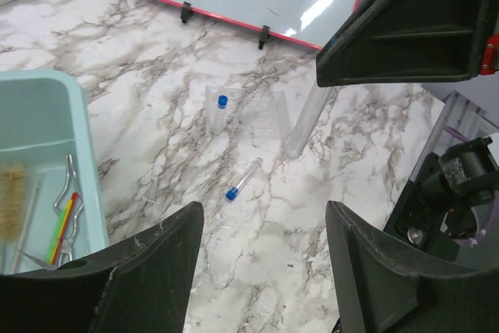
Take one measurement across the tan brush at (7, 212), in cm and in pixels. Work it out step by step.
Physical size: about 9.3 cm
Endpoints: (5, 242), (13, 164)
Apparent size = sqrt((13 - 5)^2 + (242 - 164)^2) = 78 px
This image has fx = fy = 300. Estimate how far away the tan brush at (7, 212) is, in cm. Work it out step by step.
Depth = focal length * physical size / apparent size = 300 * 9.3 / 78 = 35.8 cm
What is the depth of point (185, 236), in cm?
11.6
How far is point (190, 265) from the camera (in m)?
0.13
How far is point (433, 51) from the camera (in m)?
0.16
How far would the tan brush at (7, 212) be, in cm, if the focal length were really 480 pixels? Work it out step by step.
Depth = focal length * physical size / apparent size = 480 * 9.3 / 78 = 57.2 cm
